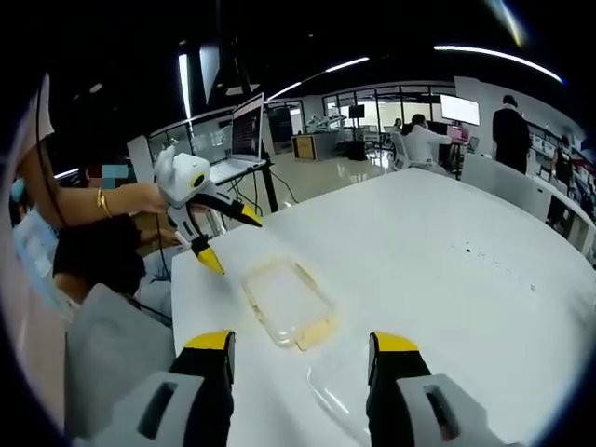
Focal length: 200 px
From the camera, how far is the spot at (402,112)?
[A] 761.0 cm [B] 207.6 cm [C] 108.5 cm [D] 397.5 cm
[D]
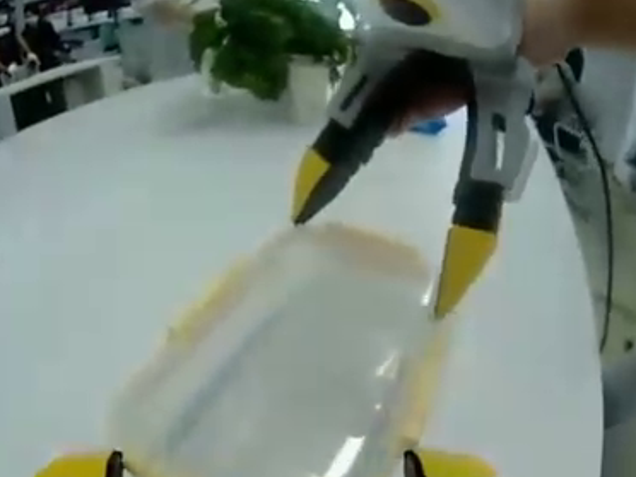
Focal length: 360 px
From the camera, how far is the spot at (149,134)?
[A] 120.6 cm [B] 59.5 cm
[B]
